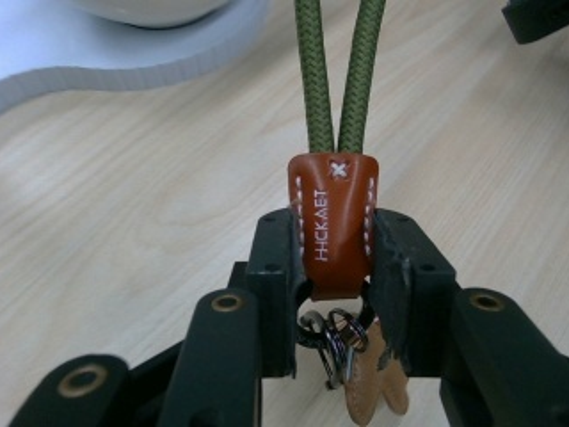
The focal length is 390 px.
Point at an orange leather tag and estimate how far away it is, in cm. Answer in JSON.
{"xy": [331, 177], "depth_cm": 8.7}
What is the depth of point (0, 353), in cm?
14.9
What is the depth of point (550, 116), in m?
0.22
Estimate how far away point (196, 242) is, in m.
0.17
